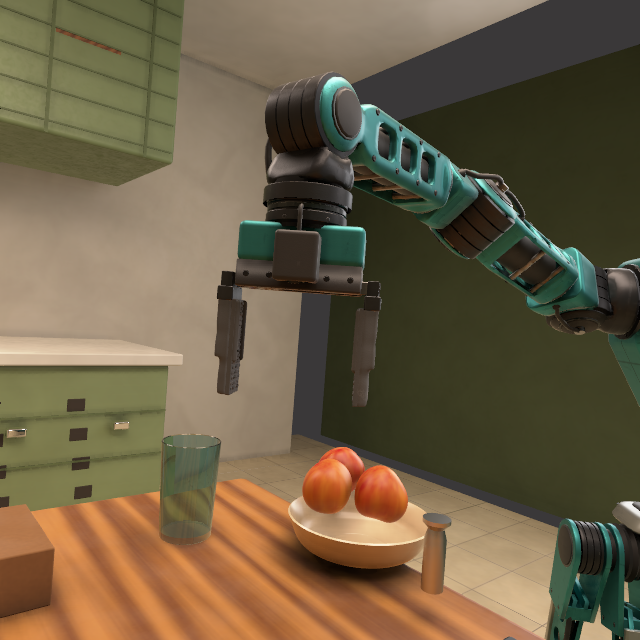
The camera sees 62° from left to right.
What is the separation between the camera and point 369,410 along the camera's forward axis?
478.8 centimetres

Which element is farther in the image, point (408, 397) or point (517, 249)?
point (408, 397)

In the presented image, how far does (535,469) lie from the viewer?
11.699ft

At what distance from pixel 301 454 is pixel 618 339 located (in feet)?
12.662

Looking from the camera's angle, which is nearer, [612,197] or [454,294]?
[612,197]

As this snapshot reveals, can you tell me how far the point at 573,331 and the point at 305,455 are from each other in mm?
3866

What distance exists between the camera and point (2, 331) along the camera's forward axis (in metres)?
3.115

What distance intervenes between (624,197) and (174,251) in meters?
2.932

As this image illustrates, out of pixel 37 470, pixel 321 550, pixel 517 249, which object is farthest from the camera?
pixel 37 470

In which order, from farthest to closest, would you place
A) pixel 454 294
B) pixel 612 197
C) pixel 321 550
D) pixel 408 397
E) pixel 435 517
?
pixel 408 397 → pixel 454 294 → pixel 612 197 → pixel 321 550 → pixel 435 517

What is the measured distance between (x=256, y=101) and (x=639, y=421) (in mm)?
3429

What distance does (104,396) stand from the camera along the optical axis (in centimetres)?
258.4

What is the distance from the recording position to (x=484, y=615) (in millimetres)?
540

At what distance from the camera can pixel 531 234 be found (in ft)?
2.169

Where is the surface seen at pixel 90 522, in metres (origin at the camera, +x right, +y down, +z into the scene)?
(-0.299, 0.264, 0.693)

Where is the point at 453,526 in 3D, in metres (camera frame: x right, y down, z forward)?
(0.784, 1.212, 3.128)

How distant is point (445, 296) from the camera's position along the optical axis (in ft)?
13.815

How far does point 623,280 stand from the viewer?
0.788 m

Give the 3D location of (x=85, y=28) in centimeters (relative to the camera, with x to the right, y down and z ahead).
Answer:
(-108.4, -134.7, 246.2)

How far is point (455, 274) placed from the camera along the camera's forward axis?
13.611 feet

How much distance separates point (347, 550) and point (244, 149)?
3873 mm

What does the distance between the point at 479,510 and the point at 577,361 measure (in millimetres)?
1142
